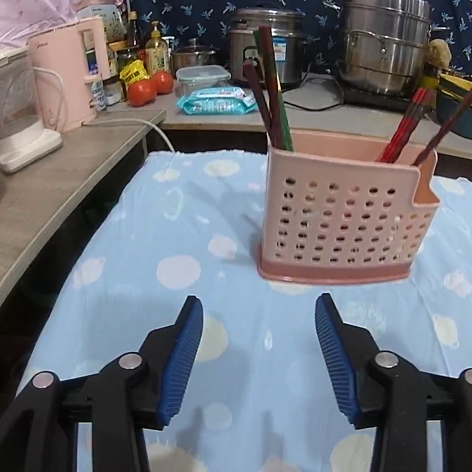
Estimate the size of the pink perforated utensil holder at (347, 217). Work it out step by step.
True size: about 16.2 cm
Edges: (344, 284), (357, 135)
Size in the image = sqrt((357 - 344)^2 + (284 - 135)^2) = 150 px
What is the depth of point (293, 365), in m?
0.252
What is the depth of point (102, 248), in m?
0.351
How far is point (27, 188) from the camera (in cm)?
38.8
